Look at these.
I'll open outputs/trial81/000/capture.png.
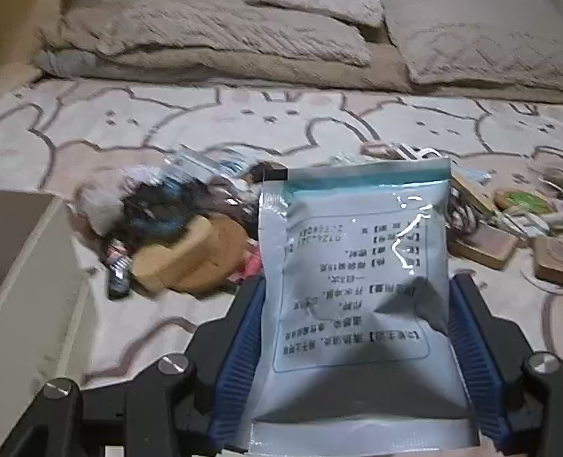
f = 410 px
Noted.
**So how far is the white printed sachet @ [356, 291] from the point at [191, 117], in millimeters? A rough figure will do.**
The white printed sachet @ [356, 291] and the point at [191, 117] are 686mm apart.

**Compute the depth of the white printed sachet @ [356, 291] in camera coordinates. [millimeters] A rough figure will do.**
From the lens, the white printed sachet @ [356, 291] is about 109mm away.

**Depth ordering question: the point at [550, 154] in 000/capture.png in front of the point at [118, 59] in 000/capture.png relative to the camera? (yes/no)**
yes

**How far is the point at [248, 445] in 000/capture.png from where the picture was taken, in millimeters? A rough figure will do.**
The picture puts the point at [248, 445] in 000/capture.png at a depth of 98mm.

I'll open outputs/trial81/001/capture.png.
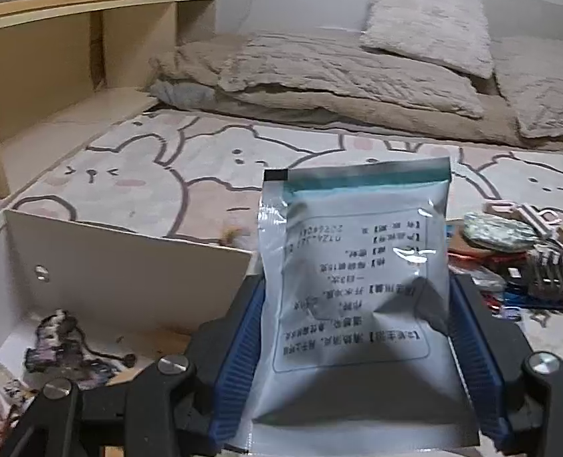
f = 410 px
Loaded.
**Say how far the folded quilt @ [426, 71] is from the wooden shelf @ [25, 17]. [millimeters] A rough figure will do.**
The Euclidean distance from the folded quilt @ [426, 71] to the wooden shelf @ [25, 17] measures 938mm.

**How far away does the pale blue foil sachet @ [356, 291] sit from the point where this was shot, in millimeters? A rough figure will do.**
The pale blue foil sachet @ [356, 291] has a depth from the camera of 109mm.

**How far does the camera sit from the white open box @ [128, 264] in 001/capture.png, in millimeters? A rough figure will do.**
The camera is separated from the white open box @ [128, 264] in 001/capture.png by 333mm.

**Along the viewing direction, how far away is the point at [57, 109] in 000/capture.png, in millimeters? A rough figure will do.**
From the look of it, the point at [57, 109] in 000/capture.png is 704mm from the camera.

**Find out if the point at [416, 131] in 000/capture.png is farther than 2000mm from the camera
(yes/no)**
no

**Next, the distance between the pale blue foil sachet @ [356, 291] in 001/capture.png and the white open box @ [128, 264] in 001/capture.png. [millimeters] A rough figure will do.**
The pale blue foil sachet @ [356, 291] in 001/capture.png and the white open box @ [128, 264] in 001/capture.png are 270mm apart.

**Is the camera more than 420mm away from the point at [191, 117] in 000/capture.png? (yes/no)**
yes

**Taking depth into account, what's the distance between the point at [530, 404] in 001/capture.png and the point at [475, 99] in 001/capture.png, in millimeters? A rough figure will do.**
From the point at [530, 404] in 001/capture.png to the point at [475, 99] in 001/capture.png it is 1042mm.

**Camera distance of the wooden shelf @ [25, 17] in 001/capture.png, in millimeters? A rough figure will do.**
The wooden shelf @ [25, 17] in 001/capture.png appears at a camera distance of 482mm.

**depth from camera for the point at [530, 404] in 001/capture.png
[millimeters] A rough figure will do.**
The point at [530, 404] in 001/capture.png lies at roughly 65mm from the camera.

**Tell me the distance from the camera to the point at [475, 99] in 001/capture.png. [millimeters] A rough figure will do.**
The point at [475, 99] in 001/capture.png sits 932mm from the camera.

